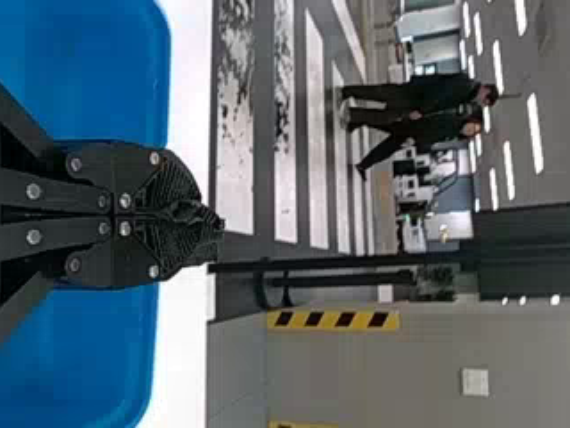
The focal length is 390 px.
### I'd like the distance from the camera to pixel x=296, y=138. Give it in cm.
310.5 centimeters

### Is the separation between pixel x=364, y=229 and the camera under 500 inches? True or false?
true

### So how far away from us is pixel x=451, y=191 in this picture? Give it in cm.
1044.2 centimeters

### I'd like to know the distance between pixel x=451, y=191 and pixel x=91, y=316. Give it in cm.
1127.1 centimeters

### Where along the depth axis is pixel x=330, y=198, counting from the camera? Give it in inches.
156.3 inches

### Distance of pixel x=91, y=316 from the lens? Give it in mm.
270 millimeters

